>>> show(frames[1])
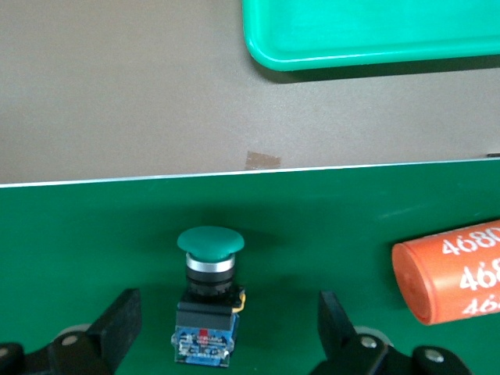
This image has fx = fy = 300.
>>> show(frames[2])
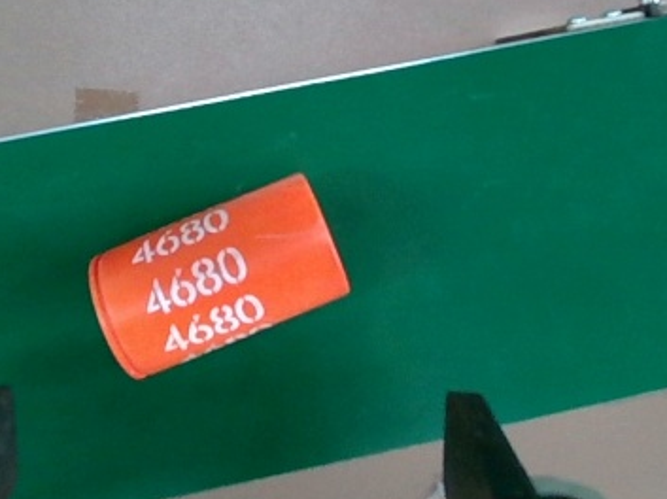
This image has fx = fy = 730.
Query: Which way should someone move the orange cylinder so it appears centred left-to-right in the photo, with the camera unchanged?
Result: Right.
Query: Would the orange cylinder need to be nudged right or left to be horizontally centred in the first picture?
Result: Left.
